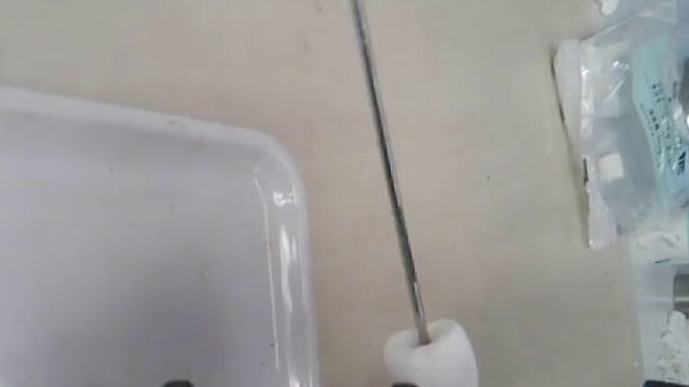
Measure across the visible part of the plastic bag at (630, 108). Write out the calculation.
True size ≈ 22.0 cm
Edges: (621, 23), (644, 231)
Size in pixels = sqrt((644 - 621)^2 + (231 - 23)^2) = 209 px
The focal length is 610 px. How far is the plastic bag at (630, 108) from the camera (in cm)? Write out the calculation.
Distance from the camera = focal length * true size / size in pixels = 610 * 22.0 / 209 = 64.2 cm
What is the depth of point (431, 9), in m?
0.412
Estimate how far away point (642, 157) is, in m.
0.636
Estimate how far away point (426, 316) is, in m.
0.373
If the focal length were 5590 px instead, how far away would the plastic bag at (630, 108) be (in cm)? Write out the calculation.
Distance from the camera = focal length * true size / size in pixels = 5590 * 22.0 / 209 = 588.4 cm
